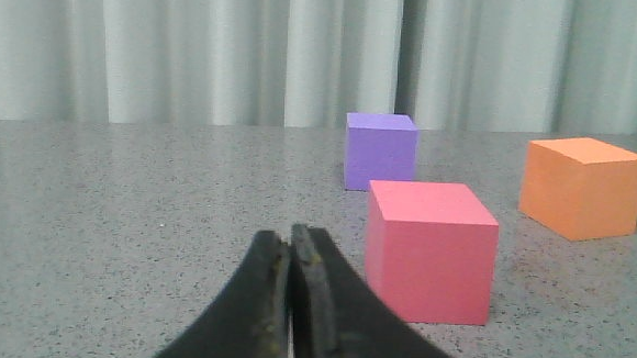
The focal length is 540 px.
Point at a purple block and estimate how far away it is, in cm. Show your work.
Pixel: (381, 140)
Opposite edges: (345, 151), (416, 153)
Apparent size = sqrt((416 - 345)^2 + (153 - 151)^2) = 71 px
True size: about 6.2 cm
Distance = focal length * true size / apparent size = 540 * 6.2 / 71 = 47.2 cm
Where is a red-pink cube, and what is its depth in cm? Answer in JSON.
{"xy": [433, 233], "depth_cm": 28.3}
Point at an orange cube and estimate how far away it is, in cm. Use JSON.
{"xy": [581, 180], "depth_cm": 39.3}
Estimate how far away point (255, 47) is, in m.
0.71
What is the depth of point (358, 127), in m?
0.47
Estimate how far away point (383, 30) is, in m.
0.69
